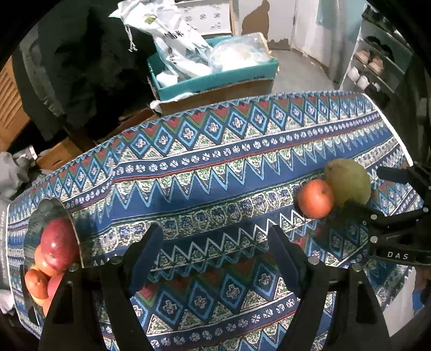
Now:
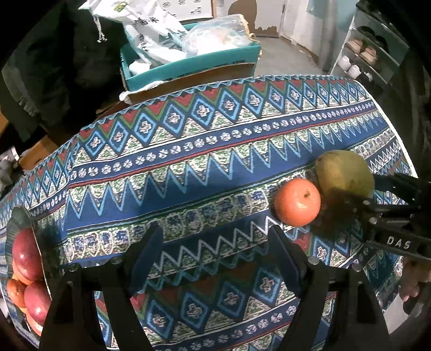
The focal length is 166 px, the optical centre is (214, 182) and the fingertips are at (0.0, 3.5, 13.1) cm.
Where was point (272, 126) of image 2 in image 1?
[293, 137]
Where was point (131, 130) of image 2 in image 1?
[175, 134]
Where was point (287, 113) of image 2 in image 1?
[305, 126]
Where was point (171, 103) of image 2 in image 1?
[210, 114]
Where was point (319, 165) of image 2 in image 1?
[327, 172]
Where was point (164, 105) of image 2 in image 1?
[204, 116]
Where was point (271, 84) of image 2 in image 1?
[292, 101]
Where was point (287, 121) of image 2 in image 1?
[306, 133]
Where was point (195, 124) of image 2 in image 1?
[232, 133]
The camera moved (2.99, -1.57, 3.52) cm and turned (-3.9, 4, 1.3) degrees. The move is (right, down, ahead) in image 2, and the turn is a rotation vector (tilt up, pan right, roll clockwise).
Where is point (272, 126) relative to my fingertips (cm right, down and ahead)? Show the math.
Same point in image 1: (293, 137)
Lens distortion: too large to triangulate
Estimated depth ≈ 19.6 cm
Right of the camera ≈ 7.4 cm
Down from the camera ≈ -7.1 cm
Offset = (right, down, depth) - fingertips = (7.4, -7.1, 19.6) - (0.0, 3.5, 13.1) = (7.4, -10.6, 6.5) cm
Would closing now pinch that exact spot? no
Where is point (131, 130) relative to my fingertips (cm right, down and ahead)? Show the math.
Same point in image 1: (175, 134)
Lens distortion: too large to triangulate
Estimated depth ≈ 17.6 cm
Right of the camera ≈ -10.1 cm
Down from the camera ≈ -6.3 cm
Offset = (right, down, depth) - fingertips = (-10.1, -6.3, 17.6) - (0.0, 3.5, 13.1) = (-10.1, -9.8, 4.5) cm
Would closing now pinch that exact spot? no
